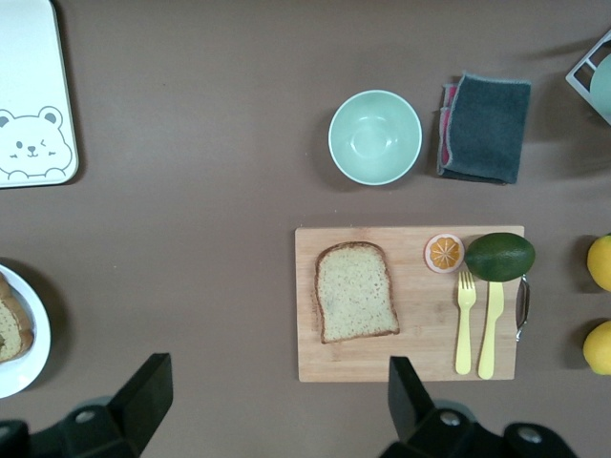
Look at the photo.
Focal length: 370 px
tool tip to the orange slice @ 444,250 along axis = 36.4 centimetres
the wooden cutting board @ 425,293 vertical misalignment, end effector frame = down by 7.6 centimetres
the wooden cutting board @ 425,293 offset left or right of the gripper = right by 18.7 centimetres
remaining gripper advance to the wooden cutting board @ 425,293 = 37.1 centimetres
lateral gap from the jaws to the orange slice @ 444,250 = right by 21.0 centimetres
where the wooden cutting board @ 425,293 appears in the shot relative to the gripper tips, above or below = above
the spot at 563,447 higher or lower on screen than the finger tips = lower
